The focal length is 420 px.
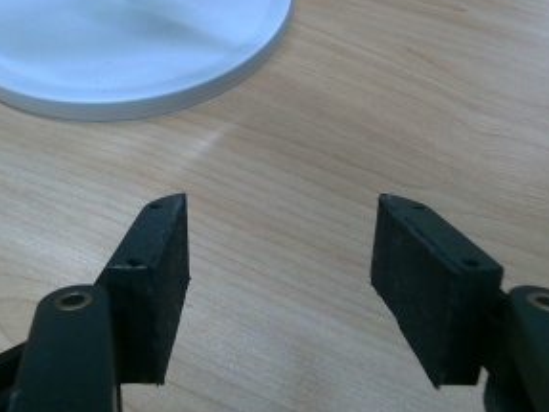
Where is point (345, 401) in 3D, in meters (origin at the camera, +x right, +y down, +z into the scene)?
(0.024, 0.067, 0.146)

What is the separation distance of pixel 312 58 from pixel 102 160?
0.424 ft

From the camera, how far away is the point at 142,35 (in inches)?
8.73

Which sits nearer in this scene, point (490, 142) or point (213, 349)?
point (213, 349)

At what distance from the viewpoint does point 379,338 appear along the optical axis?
15.9 cm

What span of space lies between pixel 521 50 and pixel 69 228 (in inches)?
10.61

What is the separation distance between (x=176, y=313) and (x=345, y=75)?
0.182 metres

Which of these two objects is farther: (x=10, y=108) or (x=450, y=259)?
(x=10, y=108)

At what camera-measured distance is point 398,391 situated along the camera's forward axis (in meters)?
0.149

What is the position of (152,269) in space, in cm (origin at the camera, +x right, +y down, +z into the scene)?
(-2.1, 1.1, 7.0)

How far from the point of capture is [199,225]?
0.176m

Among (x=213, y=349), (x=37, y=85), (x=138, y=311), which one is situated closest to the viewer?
(x=138, y=311)

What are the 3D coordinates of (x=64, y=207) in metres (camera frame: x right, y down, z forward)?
(-0.091, 0.001, 0.174)

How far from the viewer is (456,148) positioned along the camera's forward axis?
21.1 centimetres

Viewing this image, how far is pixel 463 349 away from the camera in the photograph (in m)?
0.075

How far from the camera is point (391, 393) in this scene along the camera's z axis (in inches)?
5.85

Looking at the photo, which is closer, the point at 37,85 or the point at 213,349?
the point at 213,349

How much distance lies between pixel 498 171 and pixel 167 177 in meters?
0.157

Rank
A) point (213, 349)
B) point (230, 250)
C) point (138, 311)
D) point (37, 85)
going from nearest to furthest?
point (138, 311) → point (213, 349) → point (230, 250) → point (37, 85)

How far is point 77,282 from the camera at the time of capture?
6.21 inches

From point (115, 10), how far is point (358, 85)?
0.475 ft

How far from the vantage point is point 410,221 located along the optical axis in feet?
0.290

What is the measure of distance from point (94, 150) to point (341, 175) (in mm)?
117
